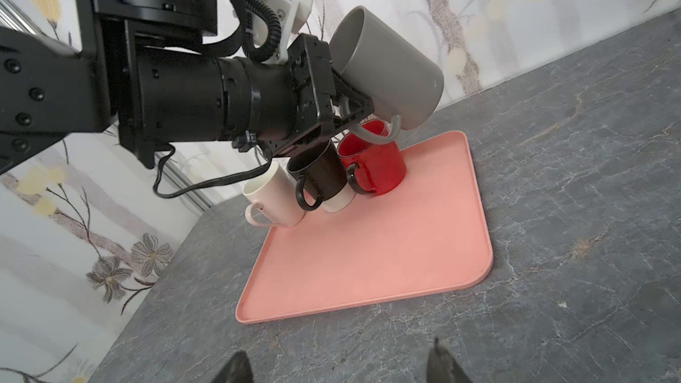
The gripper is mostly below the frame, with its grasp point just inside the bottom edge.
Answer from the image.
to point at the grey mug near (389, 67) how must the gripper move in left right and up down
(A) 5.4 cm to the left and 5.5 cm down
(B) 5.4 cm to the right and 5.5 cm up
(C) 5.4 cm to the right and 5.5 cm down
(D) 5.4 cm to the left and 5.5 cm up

(B) 5.4 cm to the right and 5.5 cm up

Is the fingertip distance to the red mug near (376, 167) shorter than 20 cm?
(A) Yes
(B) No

(B) No

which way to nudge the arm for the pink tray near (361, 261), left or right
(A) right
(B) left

(A) right

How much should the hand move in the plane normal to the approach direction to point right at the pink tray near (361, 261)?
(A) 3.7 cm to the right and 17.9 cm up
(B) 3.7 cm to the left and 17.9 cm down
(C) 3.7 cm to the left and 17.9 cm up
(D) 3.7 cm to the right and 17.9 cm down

(D) 3.7 cm to the right and 17.9 cm down

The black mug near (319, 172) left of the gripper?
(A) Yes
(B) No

(A) Yes

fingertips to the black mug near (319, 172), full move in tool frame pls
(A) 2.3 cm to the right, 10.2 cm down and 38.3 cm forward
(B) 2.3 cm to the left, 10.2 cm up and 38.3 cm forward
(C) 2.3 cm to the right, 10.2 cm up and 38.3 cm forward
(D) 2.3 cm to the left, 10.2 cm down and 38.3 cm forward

(D) 2.3 cm to the left, 10.2 cm down and 38.3 cm forward

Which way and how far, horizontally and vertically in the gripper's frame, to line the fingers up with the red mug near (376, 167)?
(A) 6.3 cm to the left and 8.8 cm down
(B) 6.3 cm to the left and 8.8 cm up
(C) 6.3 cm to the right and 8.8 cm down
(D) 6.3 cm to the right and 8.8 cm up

(C) 6.3 cm to the right and 8.8 cm down

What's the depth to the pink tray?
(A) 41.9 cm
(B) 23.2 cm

(A) 41.9 cm

